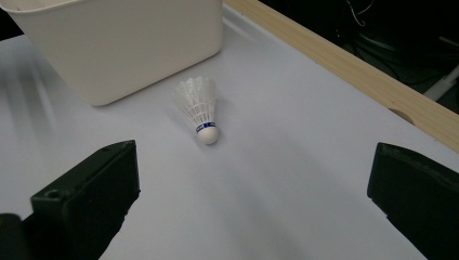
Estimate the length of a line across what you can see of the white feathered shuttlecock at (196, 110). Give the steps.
True size: about 7.2 cm
Edges: (194, 79), (198, 137)
Size in pixels = sqrt((198 - 194)^2 + (137 - 79)^2) = 58 px
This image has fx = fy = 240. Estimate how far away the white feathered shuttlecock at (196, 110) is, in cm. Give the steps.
Depth = focal length * true size / size in pixels = 240 * 7.2 / 58 = 29.8 cm
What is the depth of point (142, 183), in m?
0.27
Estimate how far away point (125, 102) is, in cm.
35.1
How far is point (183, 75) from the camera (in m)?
0.38
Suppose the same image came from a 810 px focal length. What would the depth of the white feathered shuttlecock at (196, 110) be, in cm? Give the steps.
Depth = focal length * true size / size in pixels = 810 * 7.2 / 58 = 100.6 cm
